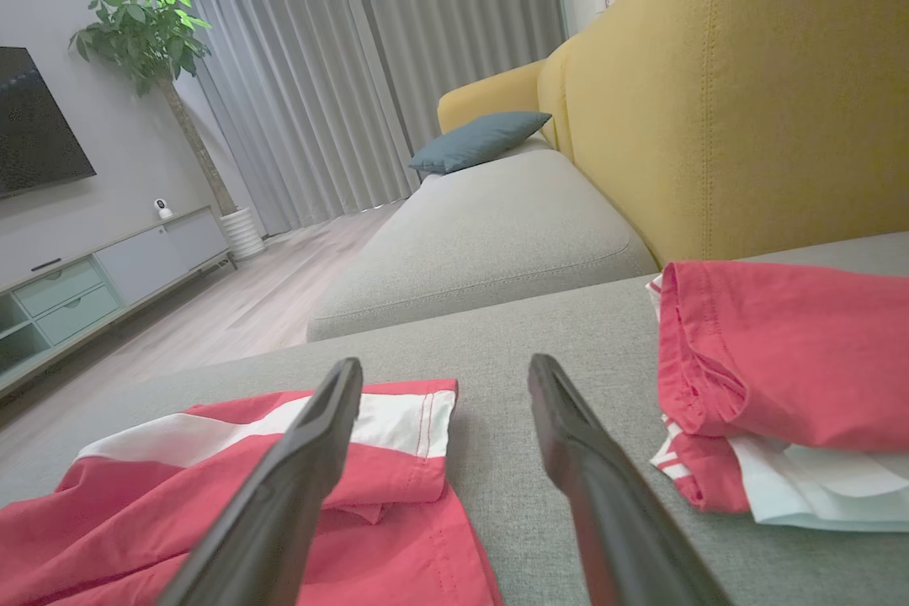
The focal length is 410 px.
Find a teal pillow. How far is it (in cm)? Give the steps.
Location: (475, 144)
Opposite edges: (419, 170), (540, 112)
Apparent size = √((540 - 419)² + (170 - 112)²) = 134 px
Actual size ≈ 53.1 cm
Depth = focal length × actual size / apparent size = 410 × 53.1 / 134 = 162.5 cm
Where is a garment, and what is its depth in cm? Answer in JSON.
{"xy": [82, 545], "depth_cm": 19.7}
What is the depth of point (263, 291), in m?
2.316
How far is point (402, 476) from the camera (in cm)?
20.4
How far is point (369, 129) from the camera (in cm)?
353.2
